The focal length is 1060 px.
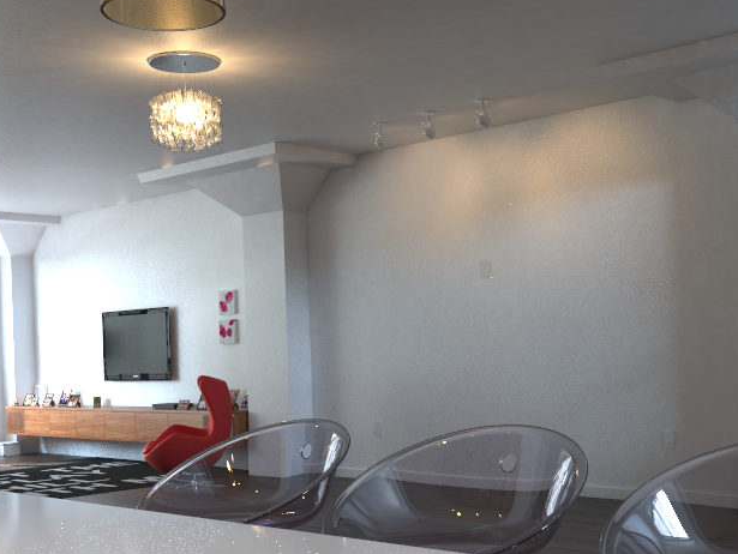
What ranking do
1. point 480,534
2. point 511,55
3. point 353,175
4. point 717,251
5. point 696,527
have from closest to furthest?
point 696,527 → point 480,534 → point 511,55 → point 717,251 → point 353,175

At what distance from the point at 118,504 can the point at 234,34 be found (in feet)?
14.0

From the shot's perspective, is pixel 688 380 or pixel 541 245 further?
pixel 541 245

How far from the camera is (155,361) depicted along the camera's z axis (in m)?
11.9

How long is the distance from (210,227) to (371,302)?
250cm

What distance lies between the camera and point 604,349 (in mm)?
8058

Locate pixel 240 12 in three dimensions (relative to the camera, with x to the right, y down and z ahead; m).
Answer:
(-0.68, -1.39, 5.73)

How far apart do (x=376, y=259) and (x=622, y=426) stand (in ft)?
9.43

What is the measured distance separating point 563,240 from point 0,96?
424cm

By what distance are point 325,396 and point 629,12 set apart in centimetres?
528

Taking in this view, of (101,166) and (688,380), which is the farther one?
(101,166)

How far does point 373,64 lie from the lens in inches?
268

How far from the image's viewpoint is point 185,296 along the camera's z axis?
1168 cm

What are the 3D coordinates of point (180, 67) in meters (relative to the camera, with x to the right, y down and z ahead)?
(-1.16, -1.29, 6.70)

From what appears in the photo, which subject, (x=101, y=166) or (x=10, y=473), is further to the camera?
(x=10, y=473)

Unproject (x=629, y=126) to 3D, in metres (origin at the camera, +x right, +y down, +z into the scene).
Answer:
(1.94, -1.12, 7.98)

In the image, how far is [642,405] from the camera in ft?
25.6

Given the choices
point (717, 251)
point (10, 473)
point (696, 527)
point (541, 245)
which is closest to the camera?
point (696, 527)

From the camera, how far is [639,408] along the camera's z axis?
7829 mm

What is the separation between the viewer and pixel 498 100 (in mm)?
7893

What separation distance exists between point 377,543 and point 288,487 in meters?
0.90

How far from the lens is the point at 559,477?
2.06 metres

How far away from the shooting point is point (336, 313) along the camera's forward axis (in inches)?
396
